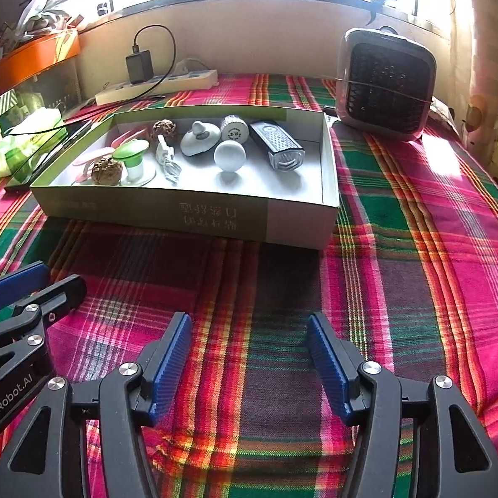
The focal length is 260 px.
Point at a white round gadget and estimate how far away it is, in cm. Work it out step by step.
Position in the image: (229, 154)
Opposite edges: (218, 144), (241, 167)
Apparent size = sqrt((241 - 218)^2 + (167 - 144)^2) = 33 px
True size ≈ 2.6 cm
Depth = focal length * true size / apparent size = 260 * 2.6 / 33 = 20.5 cm
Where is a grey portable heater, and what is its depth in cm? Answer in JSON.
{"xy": [385, 73], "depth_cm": 19.8}
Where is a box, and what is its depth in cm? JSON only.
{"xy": [261, 203], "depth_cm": 13.5}
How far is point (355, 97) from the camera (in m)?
0.23
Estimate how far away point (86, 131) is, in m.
0.30
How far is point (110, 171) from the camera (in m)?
0.19
